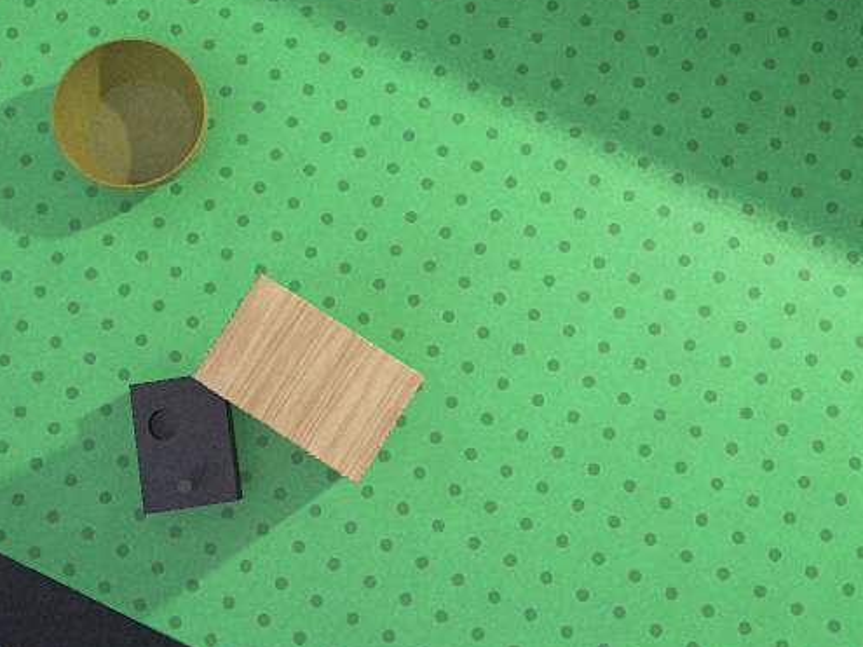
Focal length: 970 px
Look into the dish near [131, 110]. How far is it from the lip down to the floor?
5 centimeters
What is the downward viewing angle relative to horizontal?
82°
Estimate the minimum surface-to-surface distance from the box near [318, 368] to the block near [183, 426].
1 centimeter
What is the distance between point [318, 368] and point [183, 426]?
24 centimeters
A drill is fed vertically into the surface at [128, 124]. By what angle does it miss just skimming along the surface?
90°
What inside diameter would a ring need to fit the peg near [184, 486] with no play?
1 centimeter
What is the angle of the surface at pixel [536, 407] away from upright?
90°
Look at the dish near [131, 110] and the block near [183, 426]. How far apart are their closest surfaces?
15 centimeters
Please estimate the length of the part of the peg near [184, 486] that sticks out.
4 centimeters
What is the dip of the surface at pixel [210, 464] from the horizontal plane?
0°
